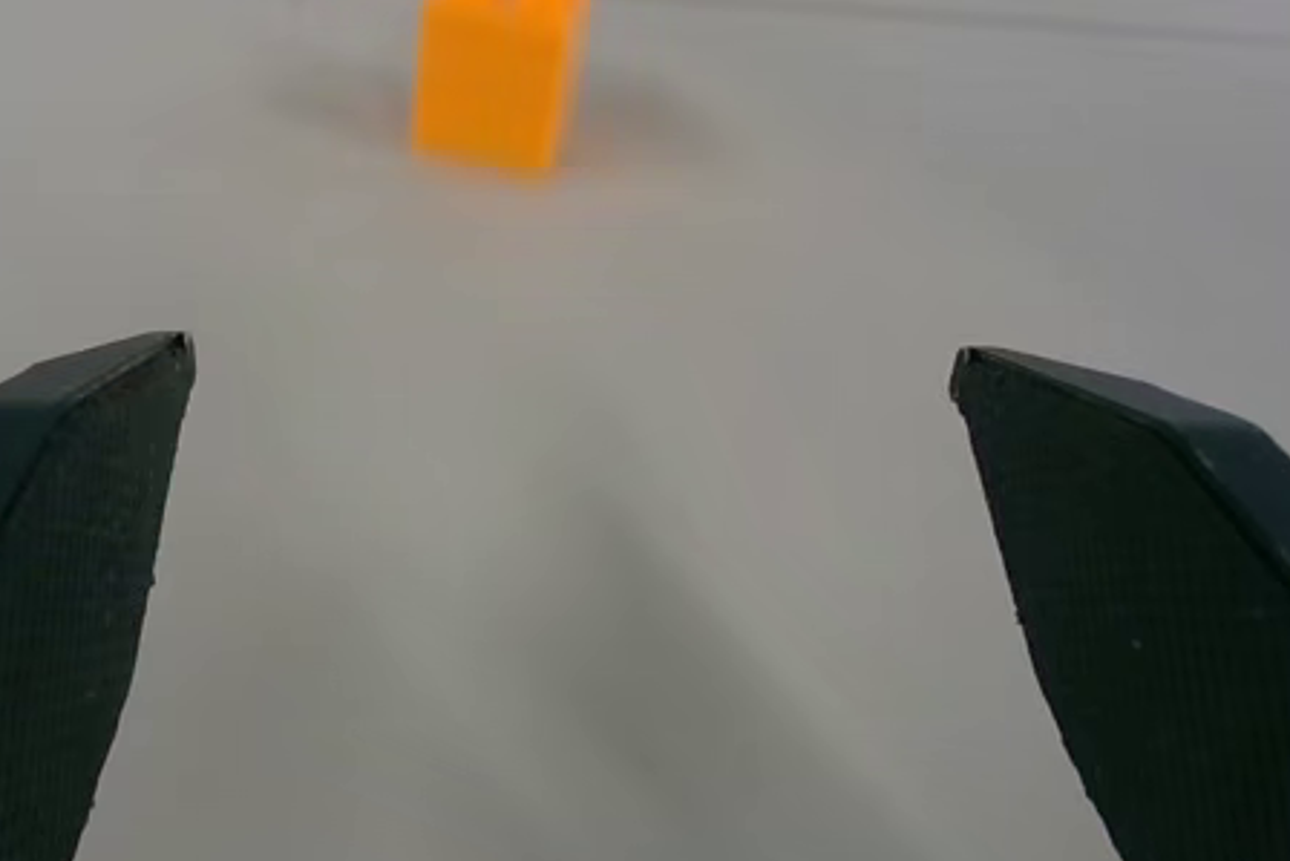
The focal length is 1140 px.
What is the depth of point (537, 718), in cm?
12.7
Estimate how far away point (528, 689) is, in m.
0.130
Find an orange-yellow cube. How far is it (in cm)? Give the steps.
Location: (502, 53)
Edge pixels: (419, 44), (576, 66)
Apparent size = √((576 − 419)² + (66 − 44)²) = 159 px
Physical size ≈ 3.3 cm
Distance = focal length × physical size / apparent size = 1140 × 3.3 / 159 = 23.7 cm
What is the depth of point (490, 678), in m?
0.131
